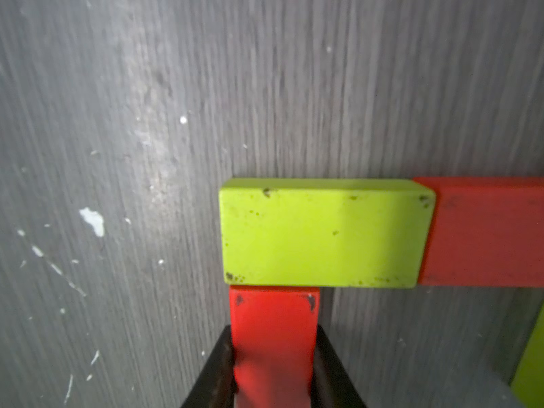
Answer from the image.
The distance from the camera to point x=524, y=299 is 8.4cm.
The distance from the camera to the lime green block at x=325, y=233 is 6.3cm.
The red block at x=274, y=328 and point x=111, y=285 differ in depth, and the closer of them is the red block at x=274, y=328.
